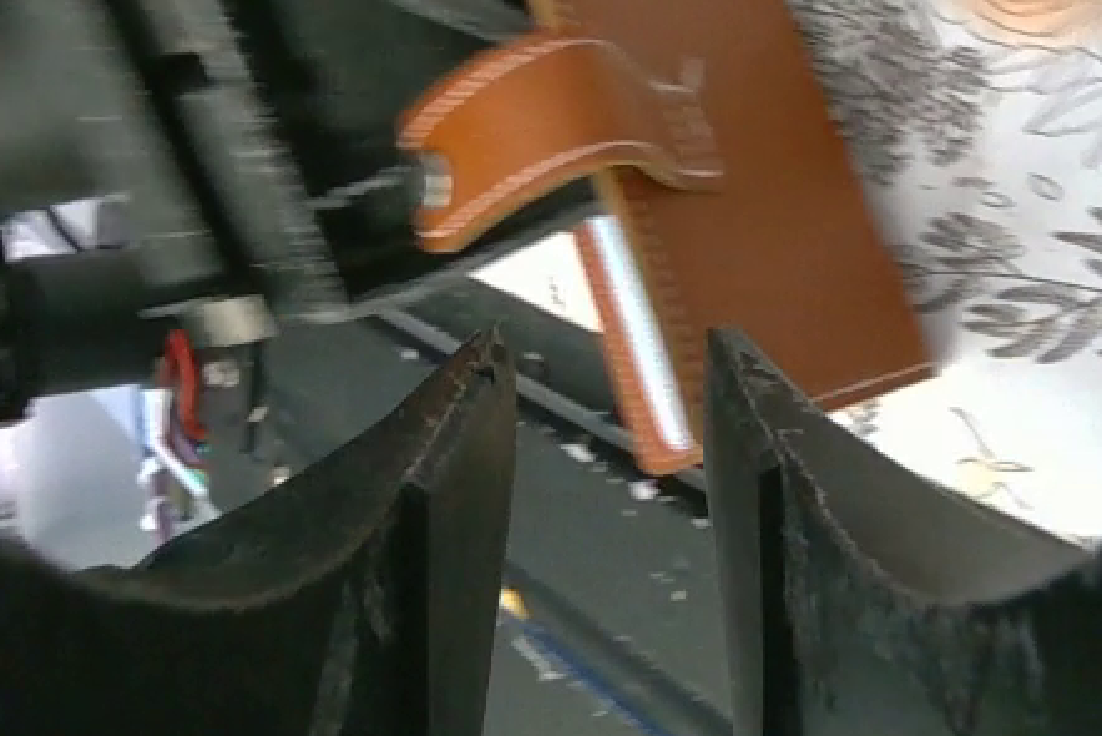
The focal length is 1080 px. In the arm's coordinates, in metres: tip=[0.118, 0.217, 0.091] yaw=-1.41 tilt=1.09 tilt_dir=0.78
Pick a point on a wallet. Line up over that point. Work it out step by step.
Wallet: at (651, 98)
Going straight down, the gripper lands at: (957, 293)
Offset right in the picture ≈ -0.024 m
Offset up in the picture ≈ 0.036 m
Picture right, in the arm's axes = (cos(yaw), sin(yaw)) = (cos(-1.41), sin(-1.41)) = (0.160, -0.987)
Picture up, in the arm's axes = (-sin(yaw), cos(yaw)) = (0.987, 0.160)
Move = offset right × picture right + offset up × picture up = -0.024 × (0.160, -0.987) + 0.036 × (0.987, 0.160) = (0.032, 0.029) m
Goal = tip + move = (0.118, 0.217) + (0.032, 0.029) = (0.150, 0.246) m
Distance to move = √(0.032² + 0.029²) = 0.043 m
Lined up already (within 0.02 m)? 0.043 ≥ 0.02, so no
